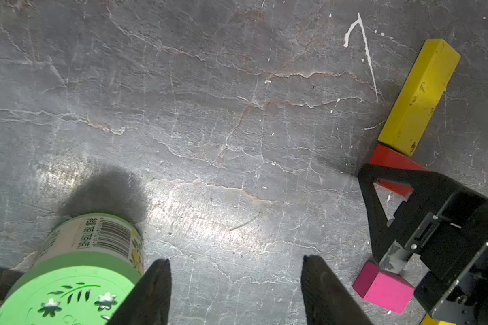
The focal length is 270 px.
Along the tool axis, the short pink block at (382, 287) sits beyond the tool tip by 4 in.
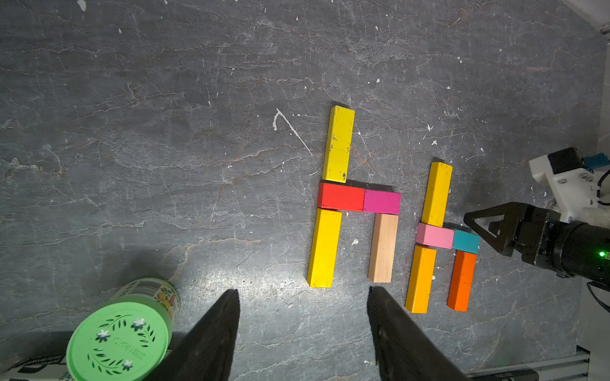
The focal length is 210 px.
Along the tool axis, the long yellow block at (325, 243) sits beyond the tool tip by 6 in.
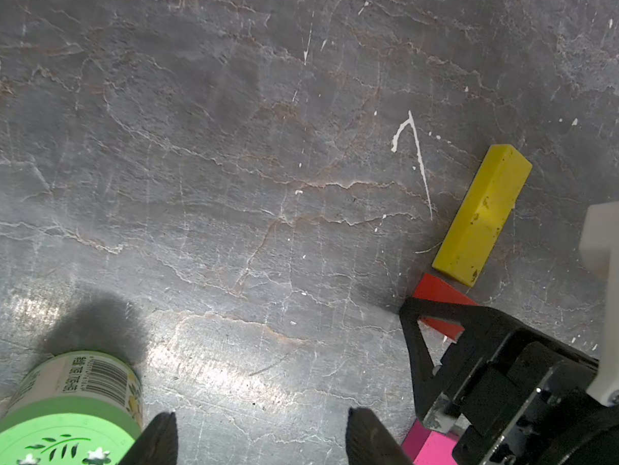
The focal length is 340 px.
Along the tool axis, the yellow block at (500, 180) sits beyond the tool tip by 6 in.
